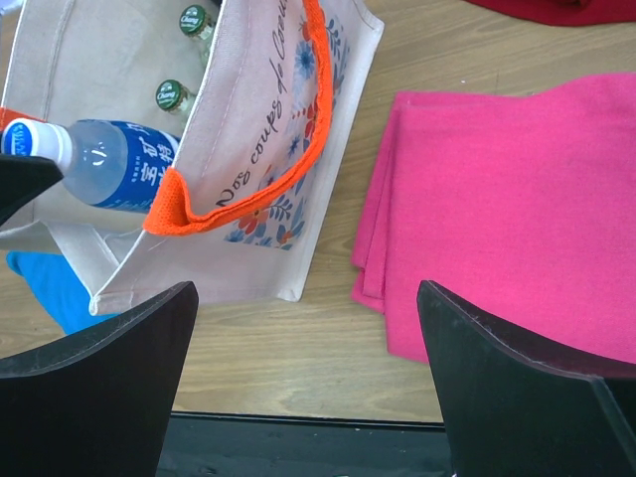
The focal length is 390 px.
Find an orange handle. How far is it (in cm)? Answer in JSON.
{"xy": [171, 218], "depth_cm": 21.9}
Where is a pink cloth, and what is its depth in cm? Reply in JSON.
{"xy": [502, 198], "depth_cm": 35.7}
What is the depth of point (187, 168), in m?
0.22
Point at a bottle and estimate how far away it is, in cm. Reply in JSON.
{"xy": [113, 163], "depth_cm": 24.4}
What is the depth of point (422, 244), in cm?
37.0
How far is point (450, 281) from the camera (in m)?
0.36
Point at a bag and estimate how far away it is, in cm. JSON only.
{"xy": [283, 77], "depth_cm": 28.6}
